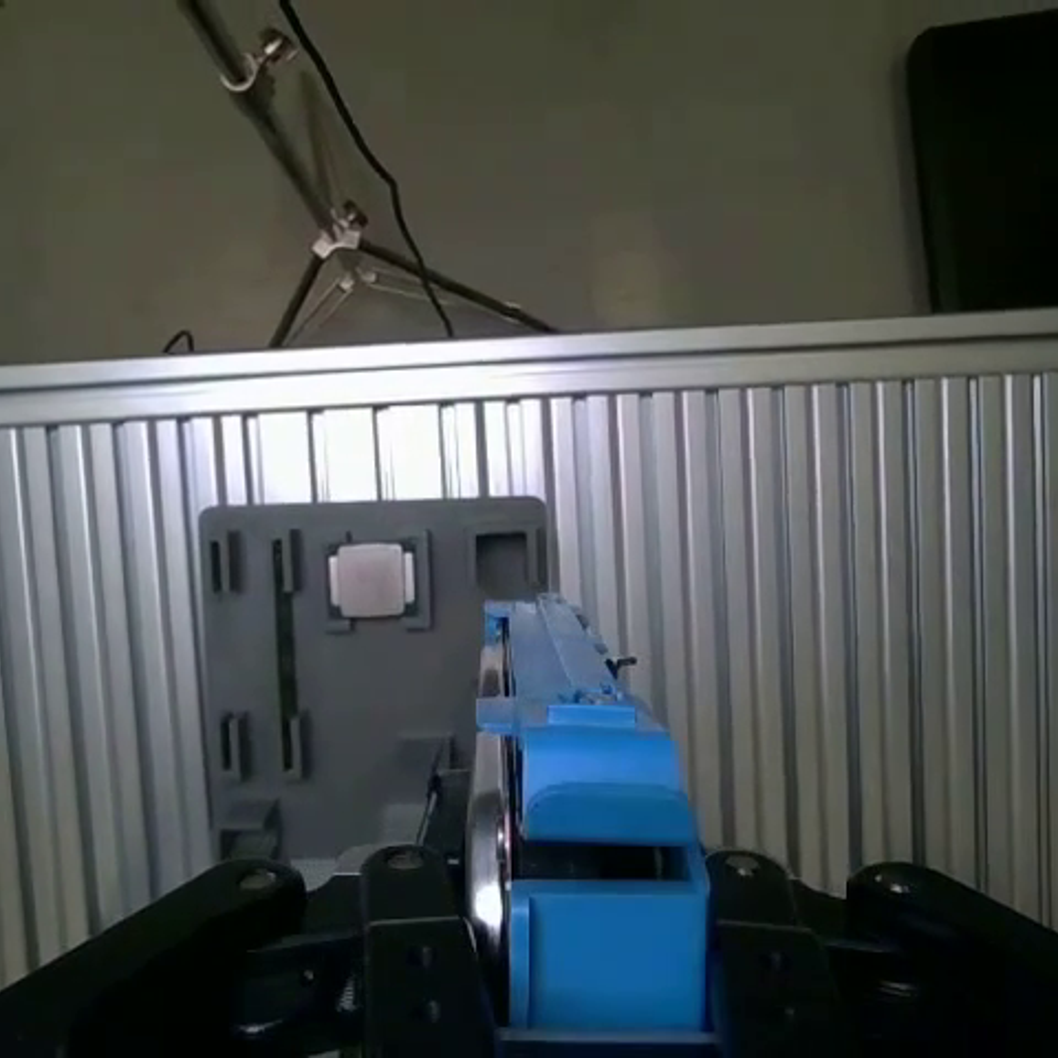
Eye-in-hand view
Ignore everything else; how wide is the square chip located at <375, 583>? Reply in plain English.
It measures about 0.051 m.
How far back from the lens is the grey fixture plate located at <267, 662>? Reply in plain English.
I'd estimate 0.517 m.
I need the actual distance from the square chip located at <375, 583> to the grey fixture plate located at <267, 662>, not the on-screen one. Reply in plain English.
About 0.084 m apart.
